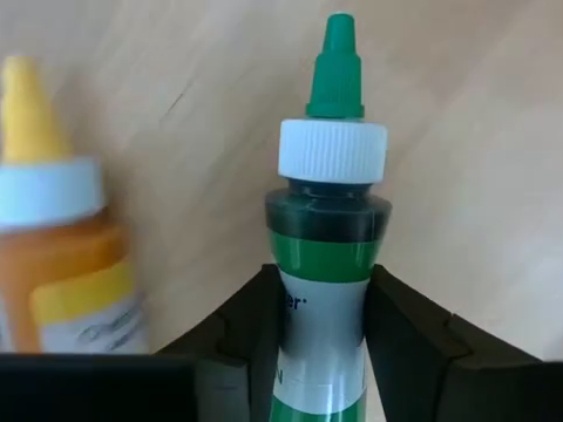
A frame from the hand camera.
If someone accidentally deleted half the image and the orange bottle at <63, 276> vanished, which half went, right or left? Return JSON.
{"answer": "left"}
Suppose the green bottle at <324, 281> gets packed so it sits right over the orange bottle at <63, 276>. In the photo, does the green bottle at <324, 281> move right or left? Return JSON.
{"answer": "left"}
